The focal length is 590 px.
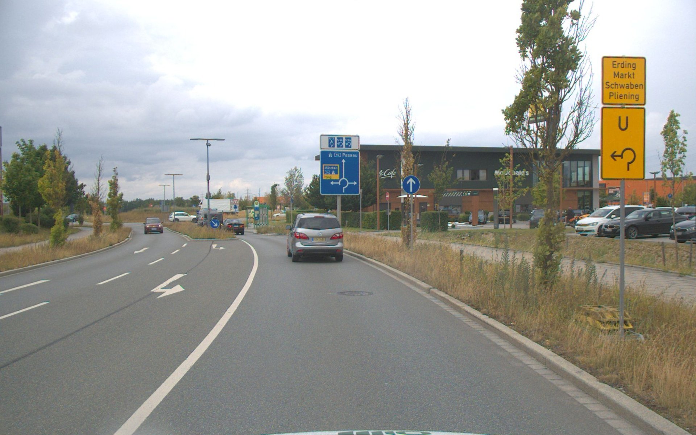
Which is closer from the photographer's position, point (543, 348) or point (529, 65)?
point (543, 348)

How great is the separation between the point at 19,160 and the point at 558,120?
5003cm

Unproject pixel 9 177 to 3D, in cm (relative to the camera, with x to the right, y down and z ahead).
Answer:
(-2829, -289, 4811)

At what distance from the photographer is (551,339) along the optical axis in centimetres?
683

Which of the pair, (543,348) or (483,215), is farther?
(483,215)

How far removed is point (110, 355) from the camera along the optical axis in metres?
6.46

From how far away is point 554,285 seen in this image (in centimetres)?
957

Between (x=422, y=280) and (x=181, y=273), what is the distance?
699 cm

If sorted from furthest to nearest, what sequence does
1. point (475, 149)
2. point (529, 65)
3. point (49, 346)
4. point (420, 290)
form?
point (475, 149), point (420, 290), point (529, 65), point (49, 346)

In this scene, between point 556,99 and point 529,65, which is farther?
point 529,65

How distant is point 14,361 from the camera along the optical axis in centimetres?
622

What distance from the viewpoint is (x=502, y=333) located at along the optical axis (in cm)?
761

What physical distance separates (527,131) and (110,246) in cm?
2874

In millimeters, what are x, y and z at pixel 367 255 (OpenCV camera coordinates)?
(491, 1446, 21517)

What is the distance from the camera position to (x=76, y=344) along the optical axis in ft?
23.3

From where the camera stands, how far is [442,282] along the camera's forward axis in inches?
464

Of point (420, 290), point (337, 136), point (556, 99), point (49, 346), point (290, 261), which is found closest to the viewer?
point (49, 346)

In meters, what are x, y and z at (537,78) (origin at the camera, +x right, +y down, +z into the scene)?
(2.92, -2.05, 9.31)

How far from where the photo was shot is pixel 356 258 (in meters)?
21.6

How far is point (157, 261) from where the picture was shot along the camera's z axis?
2131 cm

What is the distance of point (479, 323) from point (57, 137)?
24491mm

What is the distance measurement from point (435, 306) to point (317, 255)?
32.6ft

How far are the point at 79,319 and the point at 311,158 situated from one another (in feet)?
89.4
